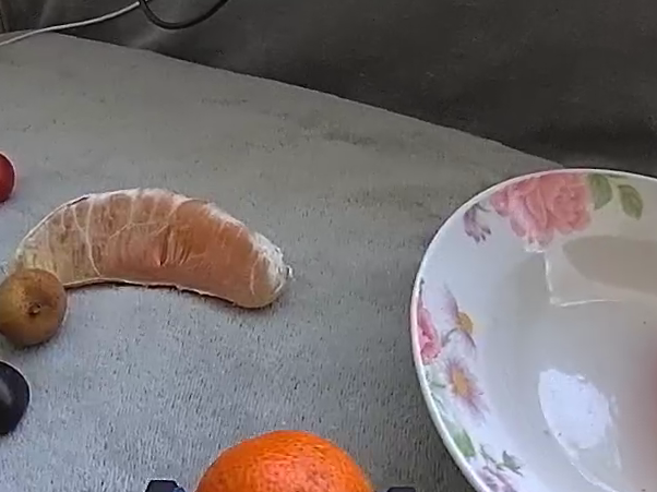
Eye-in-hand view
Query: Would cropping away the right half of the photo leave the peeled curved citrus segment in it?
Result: Yes.
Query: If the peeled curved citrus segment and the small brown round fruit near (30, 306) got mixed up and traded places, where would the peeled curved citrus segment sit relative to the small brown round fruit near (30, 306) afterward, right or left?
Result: Left.
